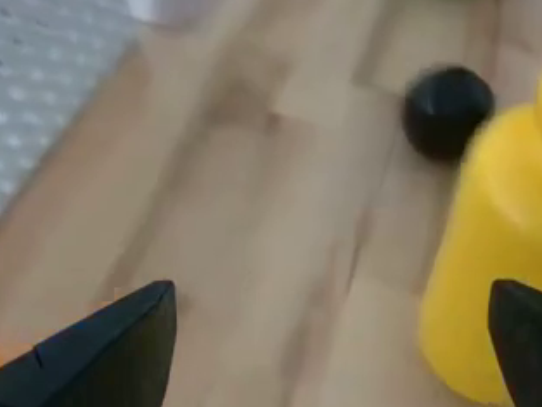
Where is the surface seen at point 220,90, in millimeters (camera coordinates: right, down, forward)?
(-36, -81, 406)

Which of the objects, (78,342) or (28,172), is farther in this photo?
(28,172)

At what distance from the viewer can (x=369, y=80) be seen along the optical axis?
1.327 feet

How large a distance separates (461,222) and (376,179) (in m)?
0.160

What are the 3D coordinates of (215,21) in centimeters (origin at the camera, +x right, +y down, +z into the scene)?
(-4.5, -14.8, 45.6)

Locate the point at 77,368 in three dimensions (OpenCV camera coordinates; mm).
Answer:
(-24, 20, 69)

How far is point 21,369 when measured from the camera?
0.226ft

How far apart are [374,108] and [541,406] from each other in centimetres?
31.5

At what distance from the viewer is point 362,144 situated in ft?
1.203

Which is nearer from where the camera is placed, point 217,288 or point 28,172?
point 217,288

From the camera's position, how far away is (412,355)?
279mm

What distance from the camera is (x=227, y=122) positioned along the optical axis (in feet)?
1.266

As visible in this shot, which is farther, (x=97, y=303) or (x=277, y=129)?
(x=277, y=129)

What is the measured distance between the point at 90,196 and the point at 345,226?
0.159m

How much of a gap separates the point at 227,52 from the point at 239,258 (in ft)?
0.610

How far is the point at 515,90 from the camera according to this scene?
39.0 cm

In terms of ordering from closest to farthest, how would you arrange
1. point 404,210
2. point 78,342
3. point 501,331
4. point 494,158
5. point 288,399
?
1. point 78,342
2. point 501,331
3. point 494,158
4. point 288,399
5. point 404,210

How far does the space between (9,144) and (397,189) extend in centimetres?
23.5

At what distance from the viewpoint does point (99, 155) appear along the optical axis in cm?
37.4

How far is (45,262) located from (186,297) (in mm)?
87

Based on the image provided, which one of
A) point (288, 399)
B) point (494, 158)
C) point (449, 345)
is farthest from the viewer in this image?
point (288, 399)

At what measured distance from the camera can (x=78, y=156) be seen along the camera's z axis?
1.226ft

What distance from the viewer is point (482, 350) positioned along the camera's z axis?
0.222 m
